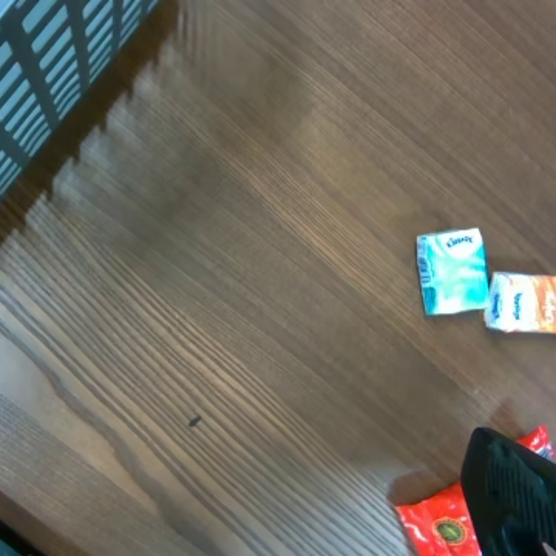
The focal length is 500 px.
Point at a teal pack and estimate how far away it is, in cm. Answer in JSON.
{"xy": [451, 260], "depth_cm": 43.8}
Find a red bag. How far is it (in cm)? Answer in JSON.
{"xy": [434, 518], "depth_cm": 45.8}
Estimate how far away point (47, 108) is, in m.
0.324
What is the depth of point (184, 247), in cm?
43.8
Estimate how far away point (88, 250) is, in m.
0.427
